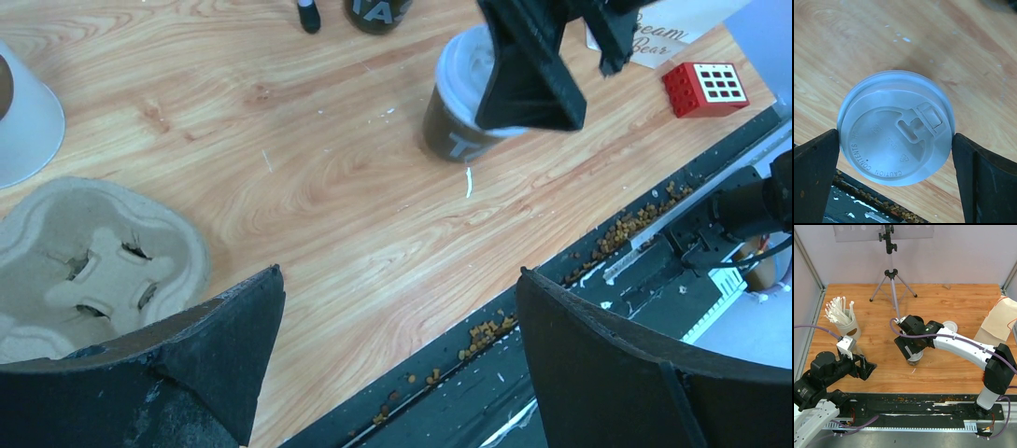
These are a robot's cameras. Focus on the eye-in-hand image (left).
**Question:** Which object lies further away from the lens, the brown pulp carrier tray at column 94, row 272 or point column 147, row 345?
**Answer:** the brown pulp carrier tray at column 94, row 272

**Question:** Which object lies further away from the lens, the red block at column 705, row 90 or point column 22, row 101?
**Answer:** the red block at column 705, row 90

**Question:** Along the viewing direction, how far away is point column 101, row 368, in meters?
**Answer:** 0.059 meters

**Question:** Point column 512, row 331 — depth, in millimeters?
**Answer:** 386 millimeters

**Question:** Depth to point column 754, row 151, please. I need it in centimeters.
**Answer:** 56.4 centimeters

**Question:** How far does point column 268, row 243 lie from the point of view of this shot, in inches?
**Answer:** 13.4 inches

